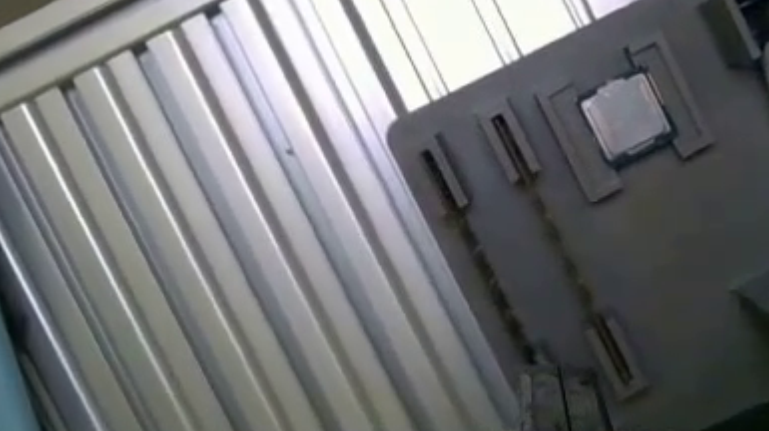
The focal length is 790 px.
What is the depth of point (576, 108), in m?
0.362
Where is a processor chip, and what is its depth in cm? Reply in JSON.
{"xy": [624, 112], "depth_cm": 36.0}
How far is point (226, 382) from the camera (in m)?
0.381
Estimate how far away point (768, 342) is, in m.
0.374
